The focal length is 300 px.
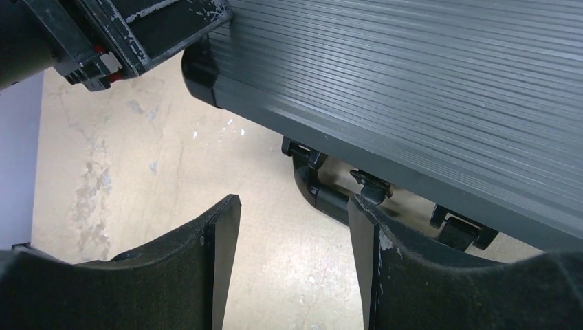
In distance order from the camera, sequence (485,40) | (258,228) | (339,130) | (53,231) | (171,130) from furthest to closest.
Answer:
(53,231) → (171,130) → (258,228) → (339,130) → (485,40)

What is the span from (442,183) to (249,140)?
21.5 centimetres

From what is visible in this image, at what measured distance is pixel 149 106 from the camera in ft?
1.299

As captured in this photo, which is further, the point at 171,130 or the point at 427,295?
the point at 171,130

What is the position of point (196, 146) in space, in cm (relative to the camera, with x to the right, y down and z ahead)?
(-11.9, -2.7, 35.3)

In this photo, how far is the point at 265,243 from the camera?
303mm

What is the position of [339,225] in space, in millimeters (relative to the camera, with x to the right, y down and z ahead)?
(37, 49, 265)

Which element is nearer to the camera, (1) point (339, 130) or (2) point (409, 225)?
(1) point (339, 130)

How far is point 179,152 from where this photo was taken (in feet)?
1.202

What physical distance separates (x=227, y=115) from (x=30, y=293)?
30.9 centimetres

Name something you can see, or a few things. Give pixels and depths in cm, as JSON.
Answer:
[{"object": "handle", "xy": [330, 199], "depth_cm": 24.6}, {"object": "latch", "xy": [371, 185], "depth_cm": 20.6}, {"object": "case", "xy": [412, 82], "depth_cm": 14.8}]

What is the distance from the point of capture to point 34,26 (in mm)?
140

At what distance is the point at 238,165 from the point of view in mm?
322

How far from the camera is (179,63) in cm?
37.1

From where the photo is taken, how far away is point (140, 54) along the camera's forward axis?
0.504 ft

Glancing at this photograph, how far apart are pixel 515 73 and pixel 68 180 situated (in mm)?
605

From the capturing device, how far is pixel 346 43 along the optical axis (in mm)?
164

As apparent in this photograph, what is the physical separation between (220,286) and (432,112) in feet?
0.398
